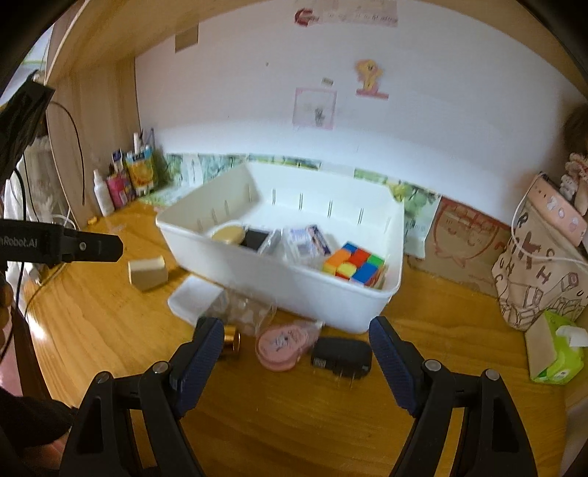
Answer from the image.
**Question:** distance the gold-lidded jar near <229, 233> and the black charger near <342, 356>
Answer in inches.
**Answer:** 8.9

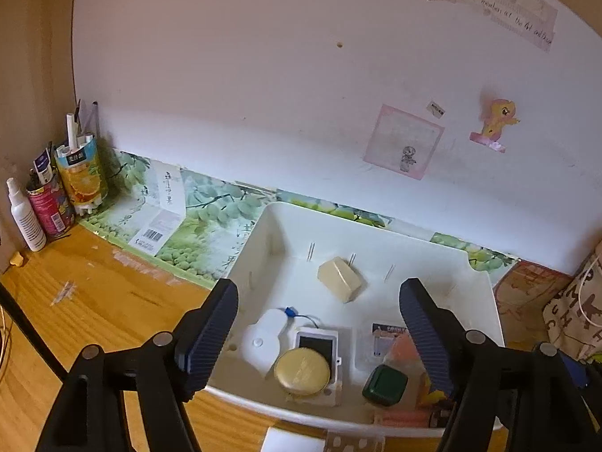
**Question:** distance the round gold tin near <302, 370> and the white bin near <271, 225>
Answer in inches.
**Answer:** 7.7

